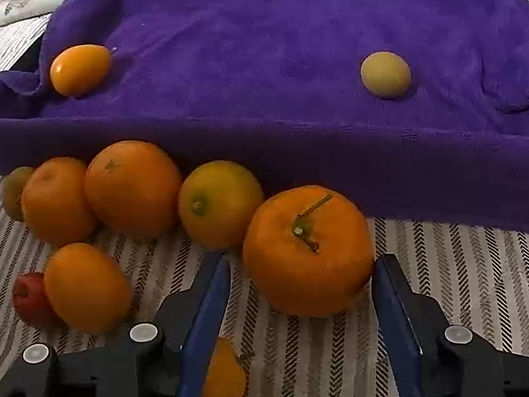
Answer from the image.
Find a small yellow-green fruit. Give the pixel, then the depth in millimetres.
column 385, row 73, 178 mm
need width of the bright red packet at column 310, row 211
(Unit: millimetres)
bright red packet not found
Locate the striped quilt and estimate the distance from the camera (millimetres).
column 505, row 330, 115 mm
Where in the image can you see a small orange fruit?
column 80, row 68
